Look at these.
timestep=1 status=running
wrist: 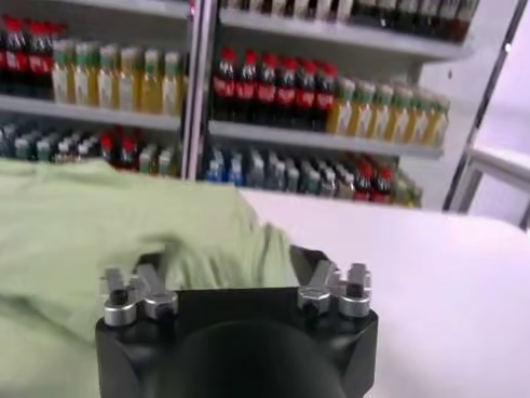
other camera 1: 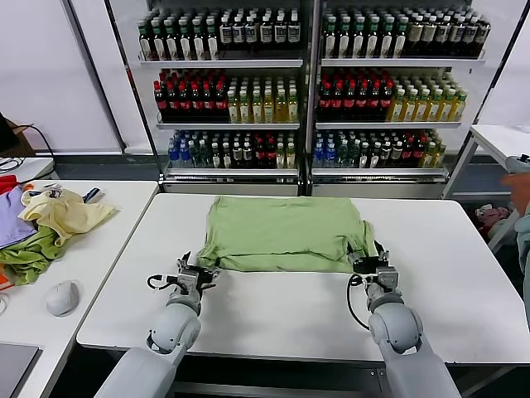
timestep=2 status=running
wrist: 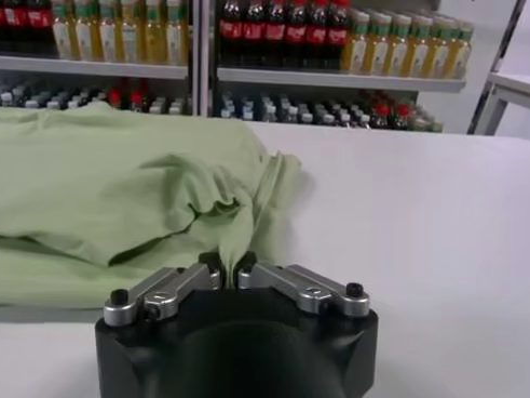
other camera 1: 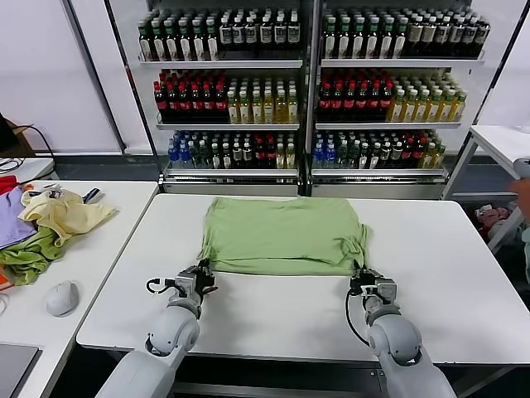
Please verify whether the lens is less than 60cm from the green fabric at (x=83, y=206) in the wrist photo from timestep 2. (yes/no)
Yes
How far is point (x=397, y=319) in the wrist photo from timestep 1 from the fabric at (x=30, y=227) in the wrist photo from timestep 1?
I get 32.0cm.
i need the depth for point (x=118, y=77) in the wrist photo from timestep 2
Looks like 136.1cm.
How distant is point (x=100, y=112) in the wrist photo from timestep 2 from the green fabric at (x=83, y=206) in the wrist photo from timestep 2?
Best guess: 20.1cm.
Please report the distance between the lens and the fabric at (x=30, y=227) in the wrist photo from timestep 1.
Estimated at 30.3cm.
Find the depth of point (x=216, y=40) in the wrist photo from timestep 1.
I'd say 110.0cm.
